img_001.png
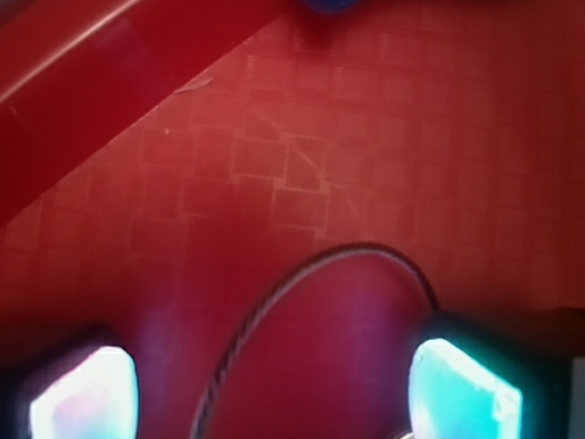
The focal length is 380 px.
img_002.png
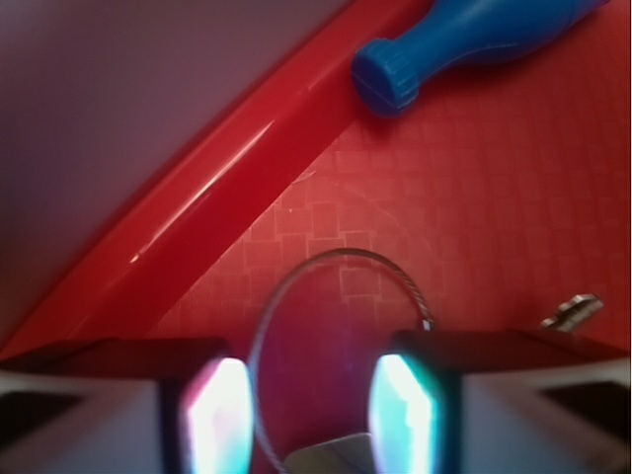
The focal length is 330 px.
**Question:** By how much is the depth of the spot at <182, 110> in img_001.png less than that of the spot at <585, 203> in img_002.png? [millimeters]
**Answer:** 20

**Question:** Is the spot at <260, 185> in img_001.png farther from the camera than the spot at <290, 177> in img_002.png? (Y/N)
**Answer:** N

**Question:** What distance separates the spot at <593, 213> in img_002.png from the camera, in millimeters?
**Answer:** 89

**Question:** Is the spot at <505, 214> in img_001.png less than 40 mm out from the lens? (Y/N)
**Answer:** N

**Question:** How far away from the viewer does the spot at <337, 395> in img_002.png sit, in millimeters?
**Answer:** 82

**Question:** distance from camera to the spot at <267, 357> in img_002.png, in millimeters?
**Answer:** 84

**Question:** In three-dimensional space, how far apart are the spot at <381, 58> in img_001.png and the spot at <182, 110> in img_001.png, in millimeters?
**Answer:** 41

